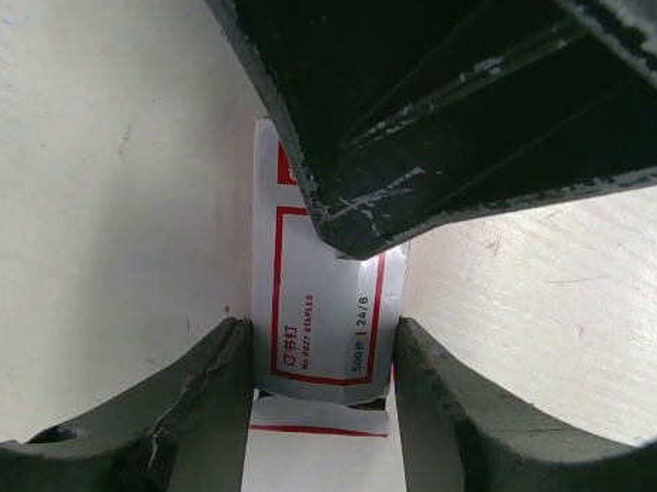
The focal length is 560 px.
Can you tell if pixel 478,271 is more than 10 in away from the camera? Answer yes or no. no
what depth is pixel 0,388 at I'd say 6.1 in.
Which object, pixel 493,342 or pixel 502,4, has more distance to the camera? The farther one is pixel 493,342.
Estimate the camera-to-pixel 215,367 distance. That's 4.1 in.
